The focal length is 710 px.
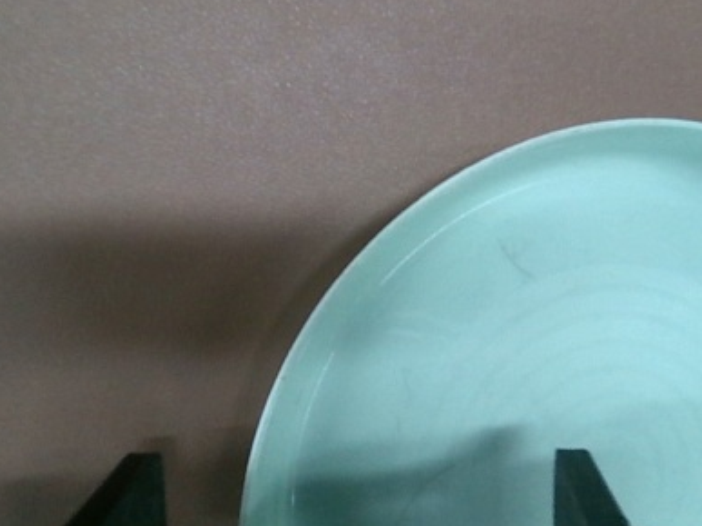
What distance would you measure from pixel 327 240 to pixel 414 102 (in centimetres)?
3.7

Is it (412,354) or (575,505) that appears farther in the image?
(412,354)

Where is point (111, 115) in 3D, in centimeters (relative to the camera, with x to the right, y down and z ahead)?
(-5.0, -3.1, 15.0)

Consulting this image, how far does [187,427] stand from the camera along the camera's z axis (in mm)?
162

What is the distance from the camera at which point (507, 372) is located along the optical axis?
0.170 m

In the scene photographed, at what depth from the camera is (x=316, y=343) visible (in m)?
0.157

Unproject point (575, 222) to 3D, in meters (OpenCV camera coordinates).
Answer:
(0.054, -0.010, 0.165)

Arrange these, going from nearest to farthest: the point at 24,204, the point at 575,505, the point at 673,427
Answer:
the point at 575,505 → the point at 24,204 → the point at 673,427

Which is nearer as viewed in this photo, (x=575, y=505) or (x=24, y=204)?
(x=575, y=505)

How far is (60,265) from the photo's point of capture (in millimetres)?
154

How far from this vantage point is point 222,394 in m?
0.162

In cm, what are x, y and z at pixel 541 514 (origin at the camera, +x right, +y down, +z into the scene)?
(4.7, 6.2, 17.6)

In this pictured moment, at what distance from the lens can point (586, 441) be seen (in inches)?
6.89

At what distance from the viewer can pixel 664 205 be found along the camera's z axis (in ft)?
0.550

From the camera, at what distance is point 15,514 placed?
16.0cm

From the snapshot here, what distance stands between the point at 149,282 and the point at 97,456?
3.9cm

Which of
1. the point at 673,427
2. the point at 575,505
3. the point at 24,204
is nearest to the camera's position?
the point at 575,505

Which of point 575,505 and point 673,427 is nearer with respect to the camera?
point 575,505

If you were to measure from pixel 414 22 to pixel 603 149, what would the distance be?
0.174ft

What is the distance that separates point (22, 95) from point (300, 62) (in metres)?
0.058

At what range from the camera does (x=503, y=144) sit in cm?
16.3

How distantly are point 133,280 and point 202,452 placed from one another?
42 mm
